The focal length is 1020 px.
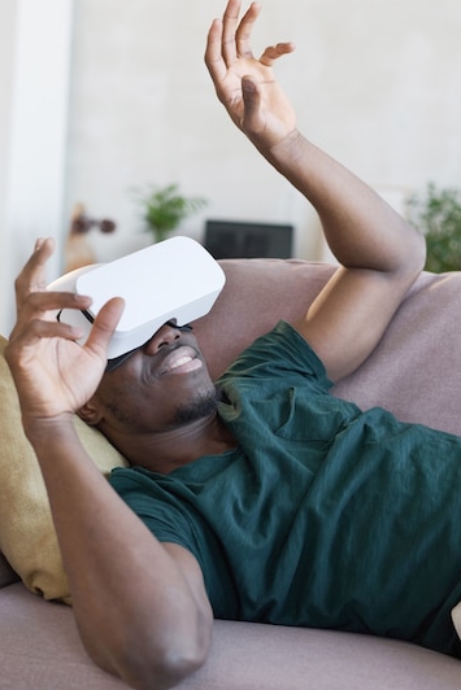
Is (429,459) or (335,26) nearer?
(429,459)

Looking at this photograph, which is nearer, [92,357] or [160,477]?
[92,357]

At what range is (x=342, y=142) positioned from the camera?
5556 millimetres

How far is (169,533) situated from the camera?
138cm

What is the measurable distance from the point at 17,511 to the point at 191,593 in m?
0.41

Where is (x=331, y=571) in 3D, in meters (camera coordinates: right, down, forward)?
(0.14, 0.32, 1.46)

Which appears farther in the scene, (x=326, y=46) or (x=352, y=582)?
(x=326, y=46)

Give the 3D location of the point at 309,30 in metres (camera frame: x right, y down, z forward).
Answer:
(0.43, -1.70, 5.57)

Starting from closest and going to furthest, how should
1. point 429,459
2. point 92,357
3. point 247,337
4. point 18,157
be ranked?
point 92,357 < point 429,459 < point 247,337 < point 18,157

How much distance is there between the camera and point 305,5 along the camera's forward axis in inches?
219

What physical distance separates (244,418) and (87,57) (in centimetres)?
445

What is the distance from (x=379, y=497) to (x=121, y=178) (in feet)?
14.6

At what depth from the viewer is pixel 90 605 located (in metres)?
1.19

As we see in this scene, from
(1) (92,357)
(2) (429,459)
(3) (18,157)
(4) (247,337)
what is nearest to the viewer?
(1) (92,357)

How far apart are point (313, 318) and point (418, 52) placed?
4042mm

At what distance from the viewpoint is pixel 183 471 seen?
5.14 ft

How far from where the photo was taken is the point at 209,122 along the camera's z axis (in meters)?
5.65

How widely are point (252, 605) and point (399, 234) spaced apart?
740 mm

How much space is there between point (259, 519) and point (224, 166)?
14.3 ft

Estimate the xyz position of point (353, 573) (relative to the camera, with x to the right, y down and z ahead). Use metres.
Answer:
(0.17, 0.32, 1.44)

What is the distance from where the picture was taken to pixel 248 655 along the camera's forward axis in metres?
1.27

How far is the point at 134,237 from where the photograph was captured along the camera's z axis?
18.7 feet

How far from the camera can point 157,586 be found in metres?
1.17
